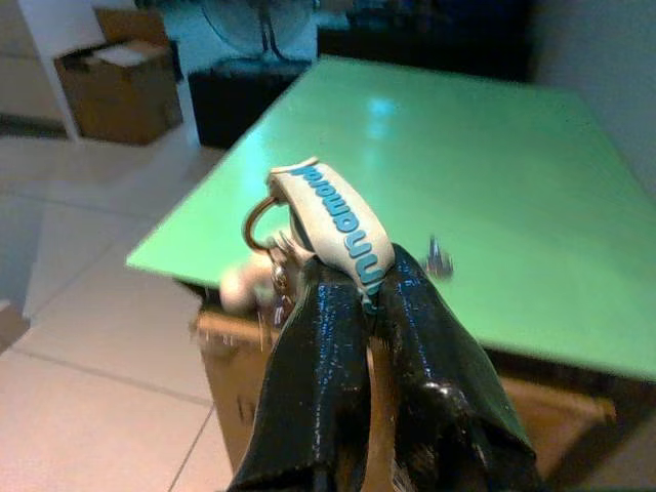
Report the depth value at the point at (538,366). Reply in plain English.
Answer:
The camera is separated from the point at (538,366) by 29.4cm.
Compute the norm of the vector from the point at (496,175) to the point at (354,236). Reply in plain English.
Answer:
The actual distance between the point at (496,175) and the point at (354,236) is close to 40.8cm.
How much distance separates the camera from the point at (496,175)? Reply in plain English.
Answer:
The z-distance from the camera to the point at (496,175) is 44.4cm.
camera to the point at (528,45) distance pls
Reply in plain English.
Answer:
From the lens, the point at (528,45) is about 97.4cm away.
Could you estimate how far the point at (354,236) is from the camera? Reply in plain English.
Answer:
From the viewpoint of this photo, the point at (354,236) is 8.3cm away.
